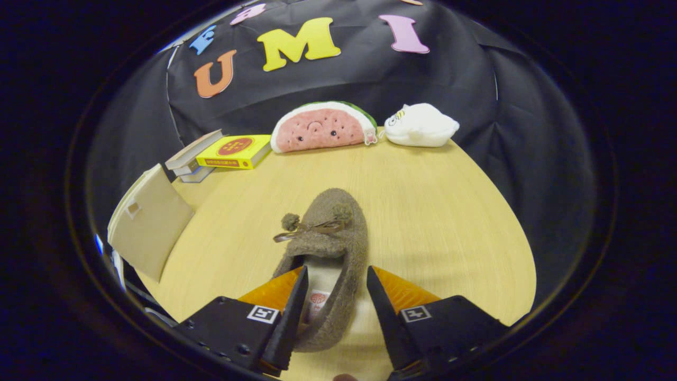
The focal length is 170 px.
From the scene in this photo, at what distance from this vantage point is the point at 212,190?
372 mm

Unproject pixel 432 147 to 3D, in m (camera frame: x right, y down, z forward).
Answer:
(0.236, -0.138, 0.390)

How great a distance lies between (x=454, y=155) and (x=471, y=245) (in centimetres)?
28.5

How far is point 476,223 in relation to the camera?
0.187 m

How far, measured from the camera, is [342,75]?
20.83 inches

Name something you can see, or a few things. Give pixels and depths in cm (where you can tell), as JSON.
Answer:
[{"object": "yellow book", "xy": [235, 152], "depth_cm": 44.4}, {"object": "white plush", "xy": [422, 126], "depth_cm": 33.9}, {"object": "pale wooden desk", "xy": [439, 211], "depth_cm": 22.0}, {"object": "watermelon-slice plush", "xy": [322, 127], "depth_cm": 40.3}, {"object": "black cloth wall", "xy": [327, 84], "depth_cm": 56.4}, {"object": "beige storage box", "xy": [150, 225]}]

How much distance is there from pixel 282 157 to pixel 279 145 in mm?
45

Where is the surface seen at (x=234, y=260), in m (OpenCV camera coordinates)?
(-0.159, 0.112, 0.191)

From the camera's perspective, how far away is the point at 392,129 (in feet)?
1.285

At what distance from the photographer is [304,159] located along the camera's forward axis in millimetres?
417

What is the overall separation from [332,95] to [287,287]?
0.740 metres

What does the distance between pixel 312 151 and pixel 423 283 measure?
43.3 centimetres

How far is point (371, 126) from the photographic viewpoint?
397mm

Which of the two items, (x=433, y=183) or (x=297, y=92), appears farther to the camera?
(x=297, y=92)

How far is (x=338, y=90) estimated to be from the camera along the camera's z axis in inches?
22.83

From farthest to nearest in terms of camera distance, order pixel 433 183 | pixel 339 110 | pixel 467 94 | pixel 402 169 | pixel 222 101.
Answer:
pixel 222 101 → pixel 467 94 → pixel 339 110 → pixel 402 169 → pixel 433 183

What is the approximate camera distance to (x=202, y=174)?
45.1 centimetres

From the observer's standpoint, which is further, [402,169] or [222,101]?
[222,101]
